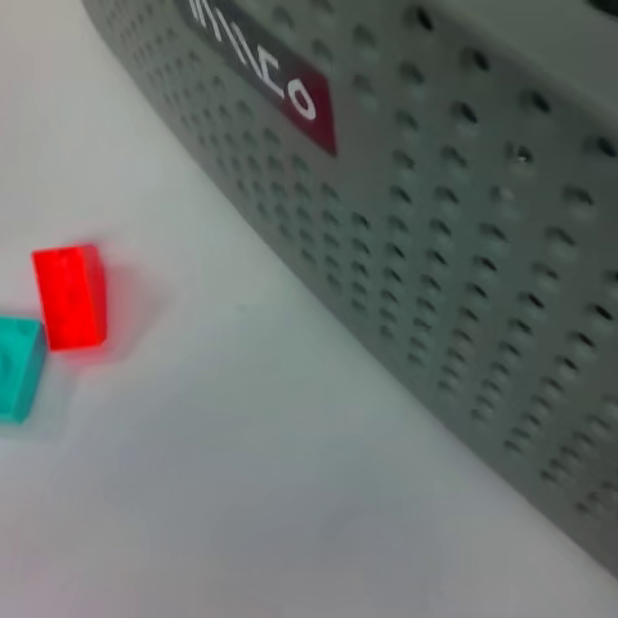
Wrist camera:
Prompt: narrower than 5 centimetres, the red block at (68, 271)?
Response: Yes.

Prompt: What is the depth value of the red block at (68, 271) (centimetres)? Roughly is fine. Just the number.
Response: 24

Prompt: Tell me the actual length of the red block at (68, 271). [centimetres] Roughly is fine. Just the number.
Response: 3

